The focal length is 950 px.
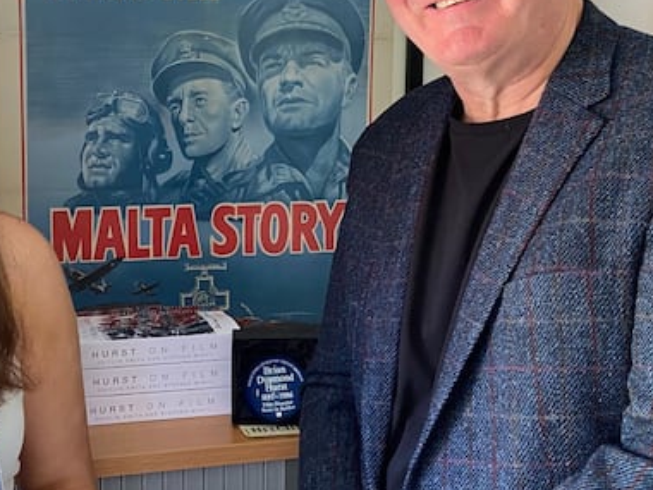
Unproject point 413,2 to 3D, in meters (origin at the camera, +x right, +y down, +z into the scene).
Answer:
(0.10, -0.28, 1.08)

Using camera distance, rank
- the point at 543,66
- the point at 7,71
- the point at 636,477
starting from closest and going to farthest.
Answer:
the point at 636,477 → the point at 543,66 → the point at 7,71

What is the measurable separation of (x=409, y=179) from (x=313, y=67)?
895 millimetres

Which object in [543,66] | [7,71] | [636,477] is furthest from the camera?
[7,71]

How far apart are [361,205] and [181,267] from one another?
2.66ft

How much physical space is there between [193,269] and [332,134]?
424 mm

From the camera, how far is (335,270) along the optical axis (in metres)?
1.32

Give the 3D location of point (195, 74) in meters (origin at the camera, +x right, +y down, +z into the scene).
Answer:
(-0.28, -0.36, 1.96)

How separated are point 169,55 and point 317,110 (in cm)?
35

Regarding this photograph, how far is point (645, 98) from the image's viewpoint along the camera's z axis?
3.27 feet

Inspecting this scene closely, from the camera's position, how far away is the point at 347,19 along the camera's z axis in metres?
2.06

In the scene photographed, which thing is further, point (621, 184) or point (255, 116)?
point (255, 116)

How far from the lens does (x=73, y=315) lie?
1.17 metres

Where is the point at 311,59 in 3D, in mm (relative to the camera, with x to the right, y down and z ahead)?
(-33, -403, 2047)

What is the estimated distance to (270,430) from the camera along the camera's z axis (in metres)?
1.52

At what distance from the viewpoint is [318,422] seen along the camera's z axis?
4.25ft

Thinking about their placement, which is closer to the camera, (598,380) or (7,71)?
(598,380)

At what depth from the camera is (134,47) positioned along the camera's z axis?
1.90 meters

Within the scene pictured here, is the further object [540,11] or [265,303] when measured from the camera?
[265,303]

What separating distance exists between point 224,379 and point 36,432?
0.47 m

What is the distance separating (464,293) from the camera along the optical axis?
3.52ft

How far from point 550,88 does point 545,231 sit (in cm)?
16

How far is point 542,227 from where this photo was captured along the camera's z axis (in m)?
1.01
